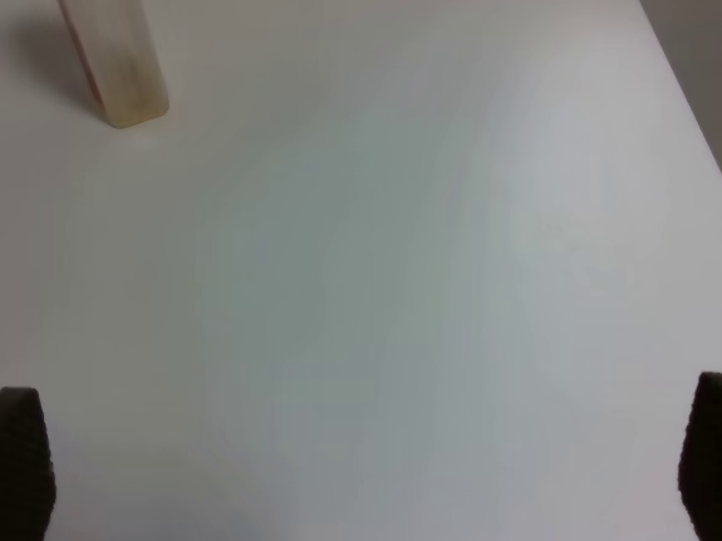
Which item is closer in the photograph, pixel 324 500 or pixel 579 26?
pixel 324 500

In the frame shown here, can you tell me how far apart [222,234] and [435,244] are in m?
0.128

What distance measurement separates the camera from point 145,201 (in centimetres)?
46.4

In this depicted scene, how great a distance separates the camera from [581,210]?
47.6 centimetres

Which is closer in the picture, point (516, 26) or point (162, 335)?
point (162, 335)

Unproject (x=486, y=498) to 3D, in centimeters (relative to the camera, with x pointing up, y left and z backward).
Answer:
(-10.9, -6.0, -36.6)

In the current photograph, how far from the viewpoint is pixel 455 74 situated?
547 millimetres

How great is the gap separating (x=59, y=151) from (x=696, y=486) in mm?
453

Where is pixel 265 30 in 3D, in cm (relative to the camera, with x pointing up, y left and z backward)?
(18.0, 7.2, -56.8)

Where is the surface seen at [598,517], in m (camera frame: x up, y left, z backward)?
(-0.117, -0.112, -0.363)

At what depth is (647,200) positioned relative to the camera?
48.3cm

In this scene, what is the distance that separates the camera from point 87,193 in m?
0.466

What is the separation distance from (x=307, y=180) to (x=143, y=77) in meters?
0.119

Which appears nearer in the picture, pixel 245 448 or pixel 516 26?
pixel 245 448

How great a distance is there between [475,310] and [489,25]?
10.32 inches

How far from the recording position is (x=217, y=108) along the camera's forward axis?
0.516 metres

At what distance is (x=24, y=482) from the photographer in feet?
0.361

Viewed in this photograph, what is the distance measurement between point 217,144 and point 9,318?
0.168 m

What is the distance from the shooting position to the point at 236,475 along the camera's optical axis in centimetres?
36.7

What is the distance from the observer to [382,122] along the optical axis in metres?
0.515

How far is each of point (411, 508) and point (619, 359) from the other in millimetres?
143
